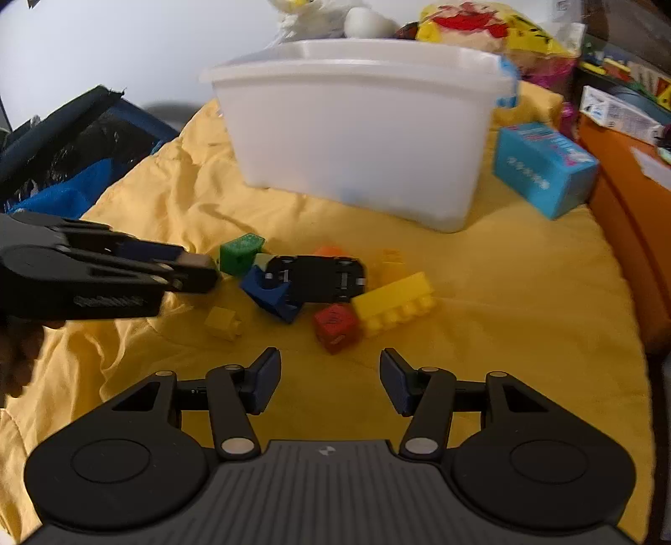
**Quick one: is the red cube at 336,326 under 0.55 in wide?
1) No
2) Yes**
1)

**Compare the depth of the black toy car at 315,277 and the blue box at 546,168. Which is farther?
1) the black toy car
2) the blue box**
2)

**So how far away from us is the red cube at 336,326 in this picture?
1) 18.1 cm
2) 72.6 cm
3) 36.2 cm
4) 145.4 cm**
1)

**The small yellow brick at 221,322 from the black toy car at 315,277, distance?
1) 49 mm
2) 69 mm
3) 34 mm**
2)

